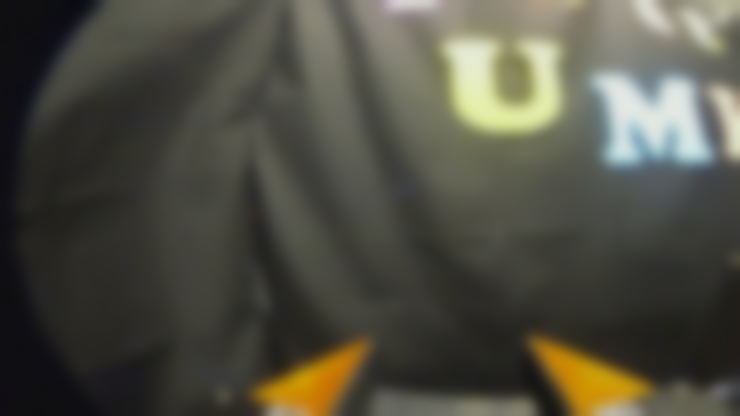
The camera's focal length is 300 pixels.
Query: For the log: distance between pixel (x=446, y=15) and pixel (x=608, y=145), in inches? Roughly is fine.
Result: ~24 inches.
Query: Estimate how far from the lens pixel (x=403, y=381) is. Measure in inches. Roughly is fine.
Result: ~26 inches.
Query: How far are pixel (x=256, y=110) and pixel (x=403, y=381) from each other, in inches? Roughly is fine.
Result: ~34 inches.
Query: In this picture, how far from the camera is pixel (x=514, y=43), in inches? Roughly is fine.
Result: ~25 inches.
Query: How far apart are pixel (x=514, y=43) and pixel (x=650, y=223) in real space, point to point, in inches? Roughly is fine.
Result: ~26 inches.
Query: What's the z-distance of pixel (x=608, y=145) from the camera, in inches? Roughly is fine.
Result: ~22 inches.
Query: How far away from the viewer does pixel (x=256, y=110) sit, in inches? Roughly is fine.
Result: ~26 inches.
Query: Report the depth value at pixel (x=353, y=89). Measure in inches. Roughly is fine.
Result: ~27 inches.
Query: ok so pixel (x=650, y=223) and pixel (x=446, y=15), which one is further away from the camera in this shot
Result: Pixel (x=446, y=15).
